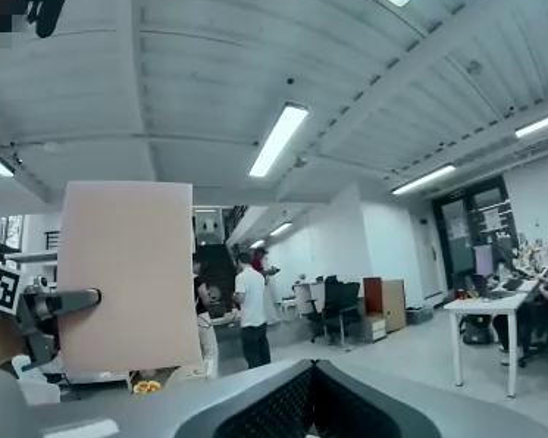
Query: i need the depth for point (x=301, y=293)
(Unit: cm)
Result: 470.5 cm
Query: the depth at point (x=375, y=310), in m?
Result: 3.191 m
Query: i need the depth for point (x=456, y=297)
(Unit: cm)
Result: 147.9 cm
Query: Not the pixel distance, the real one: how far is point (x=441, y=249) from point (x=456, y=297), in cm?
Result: 342.9 cm
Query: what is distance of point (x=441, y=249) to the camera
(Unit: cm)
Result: 412.8 cm
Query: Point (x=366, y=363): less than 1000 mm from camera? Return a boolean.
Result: false
